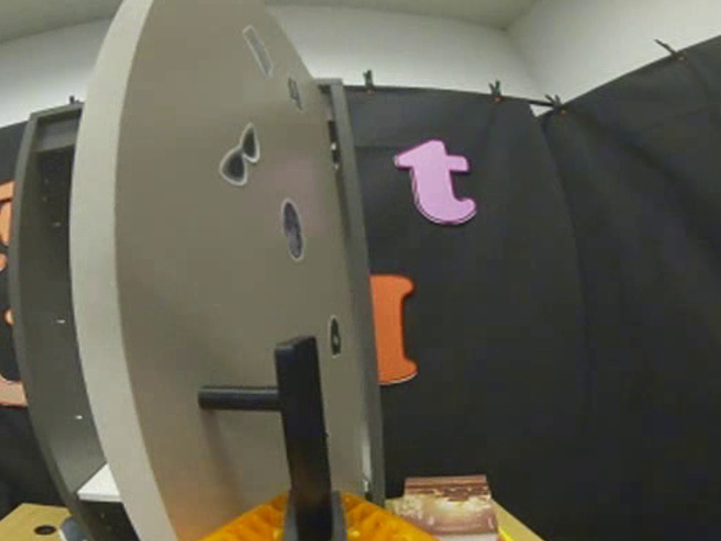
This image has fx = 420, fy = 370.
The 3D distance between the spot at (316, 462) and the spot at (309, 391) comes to 26 millimeters.
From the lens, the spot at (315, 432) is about 116 millimeters away.
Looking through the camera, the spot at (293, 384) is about 115 millimeters away.
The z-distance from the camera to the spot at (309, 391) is 117 millimeters.
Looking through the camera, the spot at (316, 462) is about 115 millimeters away.
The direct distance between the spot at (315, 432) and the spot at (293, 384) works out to 18 millimeters.
